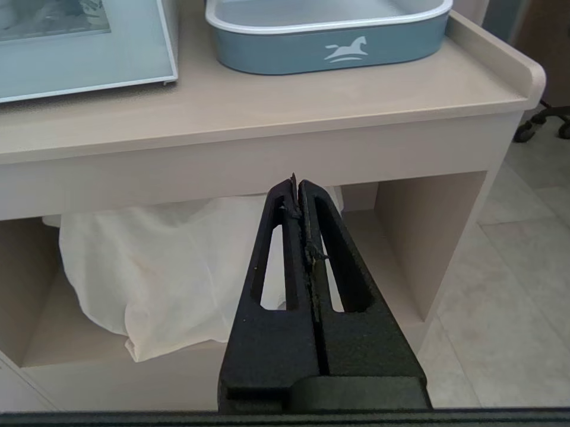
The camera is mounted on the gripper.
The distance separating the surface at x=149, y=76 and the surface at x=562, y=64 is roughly 2.162 metres.
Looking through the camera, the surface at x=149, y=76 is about 0.467 metres away.
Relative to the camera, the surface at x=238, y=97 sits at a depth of 0.467 metres.
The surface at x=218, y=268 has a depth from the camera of 0.686 metres.
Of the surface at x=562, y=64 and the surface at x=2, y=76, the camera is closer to the surface at x=2, y=76.
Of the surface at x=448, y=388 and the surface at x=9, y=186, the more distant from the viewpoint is the surface at x=448, y=388.
